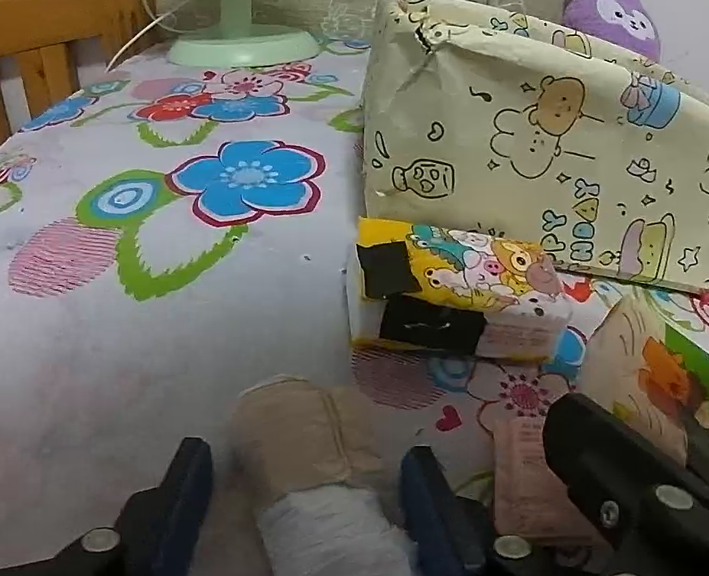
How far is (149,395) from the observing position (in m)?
0.13

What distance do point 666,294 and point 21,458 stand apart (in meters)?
0.29

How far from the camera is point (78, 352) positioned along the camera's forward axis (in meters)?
0.14

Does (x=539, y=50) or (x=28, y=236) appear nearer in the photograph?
(x=539, y=50)

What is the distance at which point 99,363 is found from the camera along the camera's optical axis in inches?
5.52

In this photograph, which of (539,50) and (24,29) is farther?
(24,29)

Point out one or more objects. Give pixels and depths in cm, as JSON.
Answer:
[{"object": "pink pack", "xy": [528, 487], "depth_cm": 11.6}]

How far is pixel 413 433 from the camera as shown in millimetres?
135

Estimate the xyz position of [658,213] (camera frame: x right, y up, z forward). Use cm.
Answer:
(13.7, 3.6, 17.8)

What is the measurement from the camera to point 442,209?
7.14 inches

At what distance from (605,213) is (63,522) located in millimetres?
224

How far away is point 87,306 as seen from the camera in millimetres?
160

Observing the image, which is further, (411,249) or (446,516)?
(411,249)

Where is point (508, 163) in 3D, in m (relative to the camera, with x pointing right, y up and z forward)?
(0.058, 0.047, 0.168)

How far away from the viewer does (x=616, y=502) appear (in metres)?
0.07

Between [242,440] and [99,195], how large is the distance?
175mm

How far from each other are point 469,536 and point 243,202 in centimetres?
18.8

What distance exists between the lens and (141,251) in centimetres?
18.8
